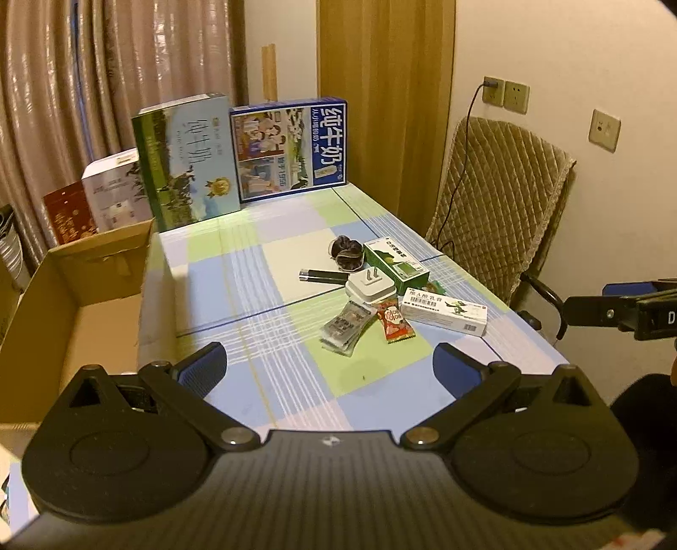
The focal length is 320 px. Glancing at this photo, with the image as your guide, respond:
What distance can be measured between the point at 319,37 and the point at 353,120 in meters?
0.264

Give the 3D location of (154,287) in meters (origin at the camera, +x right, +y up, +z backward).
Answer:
(-0.215, -0.024, -0.343)

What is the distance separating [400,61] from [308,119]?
1.276 feet

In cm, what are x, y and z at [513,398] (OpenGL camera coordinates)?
(5.5, -3.9, -7.8)

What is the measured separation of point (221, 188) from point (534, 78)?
2.921 feet

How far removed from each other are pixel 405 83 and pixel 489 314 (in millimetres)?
750

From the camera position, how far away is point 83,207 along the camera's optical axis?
1.698 feet

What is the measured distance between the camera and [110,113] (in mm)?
1060

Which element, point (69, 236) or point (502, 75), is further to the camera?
point (502, 75)

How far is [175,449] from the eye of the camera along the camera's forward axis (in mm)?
51

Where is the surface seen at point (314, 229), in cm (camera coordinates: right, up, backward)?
(-3.4, 7.8, -64.1)

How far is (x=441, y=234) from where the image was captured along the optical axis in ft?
3.501

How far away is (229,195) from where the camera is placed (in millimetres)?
676

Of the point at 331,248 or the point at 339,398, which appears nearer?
the point at 339,398

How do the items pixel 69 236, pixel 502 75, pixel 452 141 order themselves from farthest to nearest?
pixel 452 141 > pixel 502 75 > pixel 69 236

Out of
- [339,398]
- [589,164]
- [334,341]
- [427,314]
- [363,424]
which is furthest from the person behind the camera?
[589,164]

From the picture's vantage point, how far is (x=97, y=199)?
517mm

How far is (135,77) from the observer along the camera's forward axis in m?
1.052

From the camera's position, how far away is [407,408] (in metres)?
0.328

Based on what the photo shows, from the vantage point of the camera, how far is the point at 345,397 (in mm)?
345

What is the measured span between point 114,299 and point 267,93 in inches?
36.31

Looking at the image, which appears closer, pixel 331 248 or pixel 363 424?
pixel 363 424

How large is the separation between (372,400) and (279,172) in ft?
1.885
